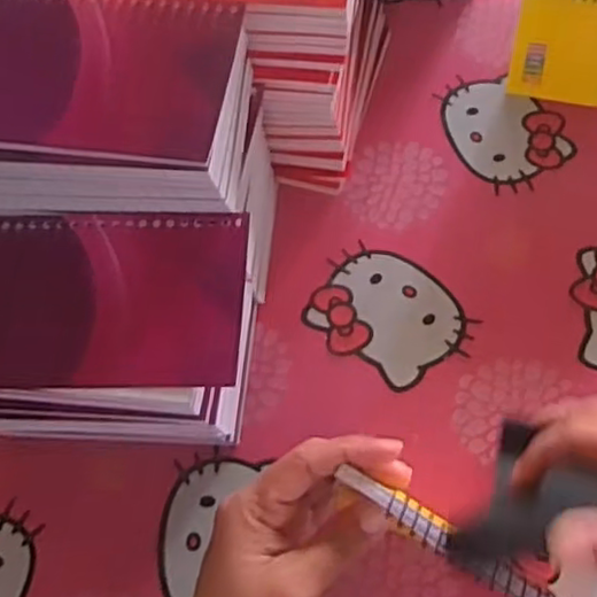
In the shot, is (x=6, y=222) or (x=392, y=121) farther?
(x=392, y=121)

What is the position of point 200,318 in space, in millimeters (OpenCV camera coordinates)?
(-41, 7, 336)

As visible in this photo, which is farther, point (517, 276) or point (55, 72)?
point (517, 276)

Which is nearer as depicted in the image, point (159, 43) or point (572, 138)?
point (159, 43)

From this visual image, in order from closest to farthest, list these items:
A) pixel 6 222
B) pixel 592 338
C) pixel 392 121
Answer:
pixel 6 222
pixel 592 338
pixel 392 121

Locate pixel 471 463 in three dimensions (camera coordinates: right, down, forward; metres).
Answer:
(0.095, 0.088, 0.411)

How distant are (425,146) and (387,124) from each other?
30mm

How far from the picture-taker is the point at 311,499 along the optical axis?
38.1cm

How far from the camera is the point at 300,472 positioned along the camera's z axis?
1.133ft

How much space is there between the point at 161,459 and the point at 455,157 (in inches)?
9.82

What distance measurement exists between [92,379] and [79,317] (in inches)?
1.11

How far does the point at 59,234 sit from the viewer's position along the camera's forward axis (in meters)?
0.358

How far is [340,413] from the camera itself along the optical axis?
432mm

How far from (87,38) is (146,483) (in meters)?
0.236

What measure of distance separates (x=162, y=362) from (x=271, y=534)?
8.8 cm

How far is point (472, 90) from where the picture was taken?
48.1 centimetres

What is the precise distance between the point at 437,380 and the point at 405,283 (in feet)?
0.199

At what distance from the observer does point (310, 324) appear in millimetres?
448

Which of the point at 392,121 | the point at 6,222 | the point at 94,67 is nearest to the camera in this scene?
the point at 94,67

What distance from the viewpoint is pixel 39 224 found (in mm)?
360

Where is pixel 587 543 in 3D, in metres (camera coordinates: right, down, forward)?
(0.110, 0.091, 0.284)

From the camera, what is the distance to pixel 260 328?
1.482ft

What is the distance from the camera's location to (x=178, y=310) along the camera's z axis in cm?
33.9
